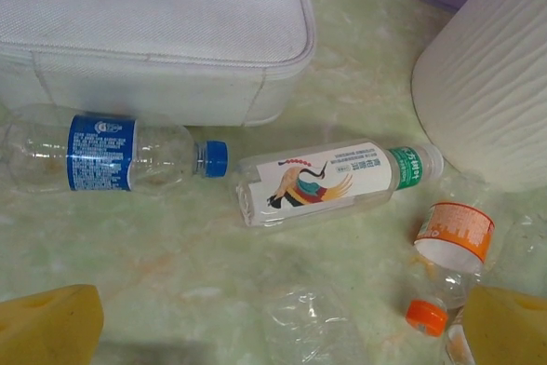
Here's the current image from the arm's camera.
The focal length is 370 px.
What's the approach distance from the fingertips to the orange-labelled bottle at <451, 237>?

~181 mm

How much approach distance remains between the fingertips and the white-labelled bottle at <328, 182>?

~177 mm

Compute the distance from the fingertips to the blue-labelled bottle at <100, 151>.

~200 mm

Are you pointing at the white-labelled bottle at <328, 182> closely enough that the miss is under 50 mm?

no

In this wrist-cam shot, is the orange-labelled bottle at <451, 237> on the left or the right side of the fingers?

right

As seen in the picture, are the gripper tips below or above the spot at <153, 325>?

above

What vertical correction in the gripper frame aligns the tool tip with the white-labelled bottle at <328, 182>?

down 78 mm

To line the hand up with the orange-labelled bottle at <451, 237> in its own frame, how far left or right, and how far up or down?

right 148 mm; down 136 mm

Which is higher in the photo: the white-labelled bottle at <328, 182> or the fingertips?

the white-labelled bottle at <328, 182>

